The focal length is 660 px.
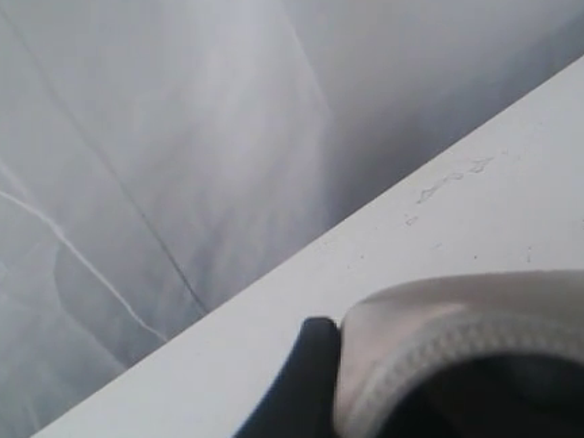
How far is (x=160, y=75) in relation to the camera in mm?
461

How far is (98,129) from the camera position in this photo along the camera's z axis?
462 millimetres

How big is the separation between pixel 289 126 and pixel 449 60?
15.9 centimetres

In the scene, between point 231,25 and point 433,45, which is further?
point 433,45

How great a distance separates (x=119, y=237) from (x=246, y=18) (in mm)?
192

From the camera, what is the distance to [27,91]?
425 mm

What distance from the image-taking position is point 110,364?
1.892 ft

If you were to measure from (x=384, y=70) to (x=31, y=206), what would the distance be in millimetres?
285

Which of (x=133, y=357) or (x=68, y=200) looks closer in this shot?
(x=68, y=200)

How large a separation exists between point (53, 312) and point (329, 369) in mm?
472

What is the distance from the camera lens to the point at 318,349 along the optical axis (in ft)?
0.340

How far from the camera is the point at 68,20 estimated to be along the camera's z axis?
41.2 centimetres

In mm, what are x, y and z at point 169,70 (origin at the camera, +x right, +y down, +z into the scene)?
(-84, -102, 462)

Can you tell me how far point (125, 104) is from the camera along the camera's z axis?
46.2cm

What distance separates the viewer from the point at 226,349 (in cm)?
46.3

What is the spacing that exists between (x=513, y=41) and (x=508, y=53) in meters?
0.012

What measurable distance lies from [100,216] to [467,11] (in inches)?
13.40

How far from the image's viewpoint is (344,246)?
493 mm

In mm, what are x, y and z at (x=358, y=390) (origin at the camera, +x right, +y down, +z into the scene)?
(9, 23, 92)

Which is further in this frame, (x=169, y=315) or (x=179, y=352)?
(x=169, y=315)

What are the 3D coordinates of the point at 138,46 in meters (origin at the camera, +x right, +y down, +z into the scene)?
(-0.101, -0.114, 0.442)
